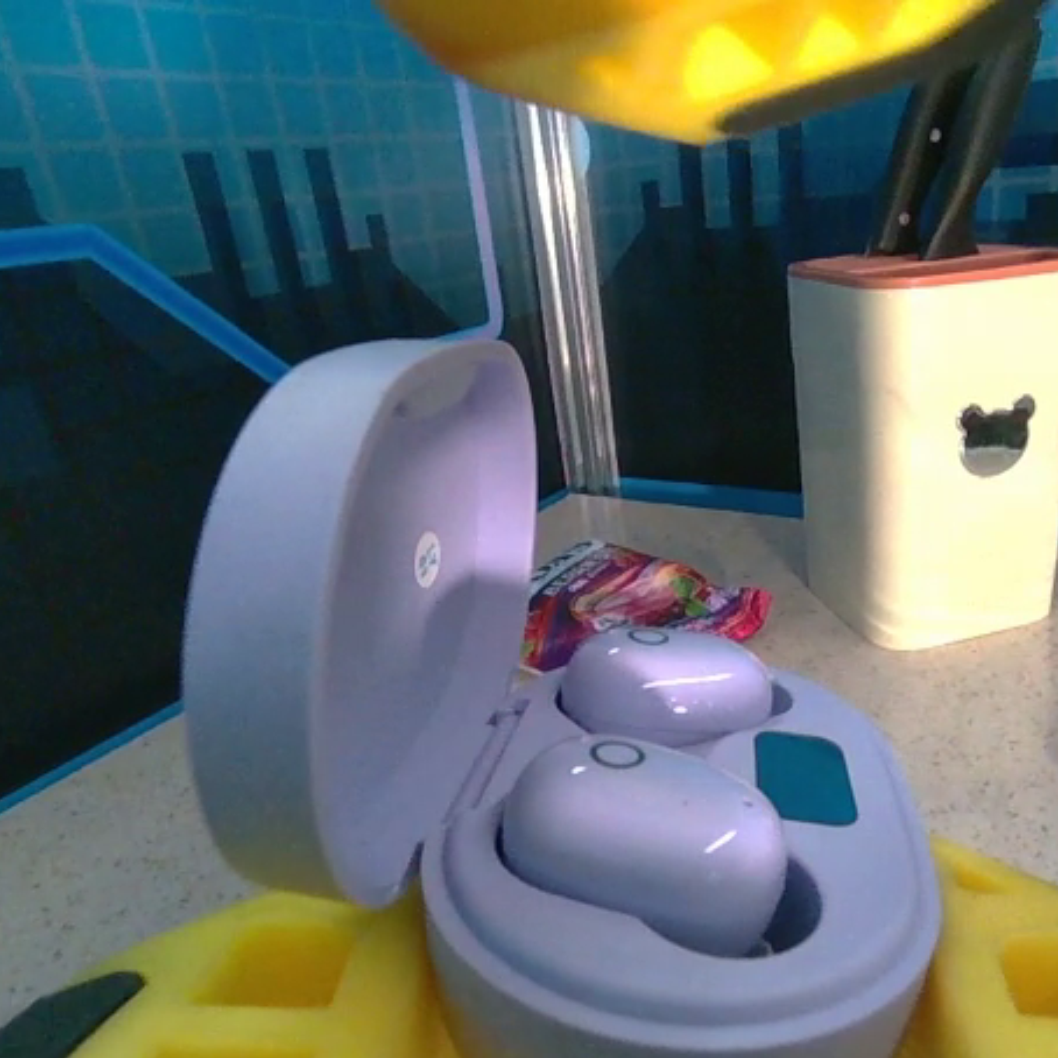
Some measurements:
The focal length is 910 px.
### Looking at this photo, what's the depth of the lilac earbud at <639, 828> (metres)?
0.062 metres.

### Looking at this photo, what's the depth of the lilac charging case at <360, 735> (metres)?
0.065 metres.

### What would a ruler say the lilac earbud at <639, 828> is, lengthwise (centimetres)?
2.0 centimetres.

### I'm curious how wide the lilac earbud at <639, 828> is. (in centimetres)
1.2 centimetres.

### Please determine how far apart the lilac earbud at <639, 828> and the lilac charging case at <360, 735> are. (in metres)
0.021 metres.

